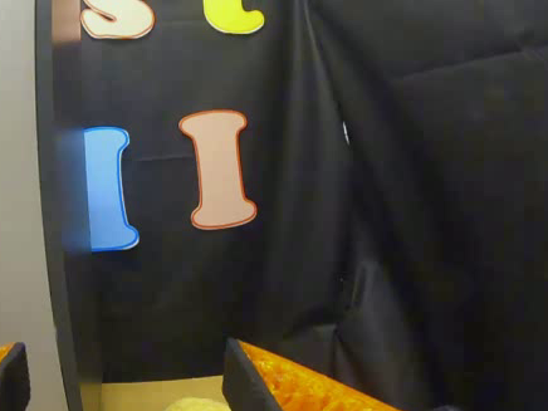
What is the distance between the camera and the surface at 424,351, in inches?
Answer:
roughly 29.4 in
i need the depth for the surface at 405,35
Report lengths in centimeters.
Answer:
roughly 68.4 cm
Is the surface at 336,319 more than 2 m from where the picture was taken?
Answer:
no
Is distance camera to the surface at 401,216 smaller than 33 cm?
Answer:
no
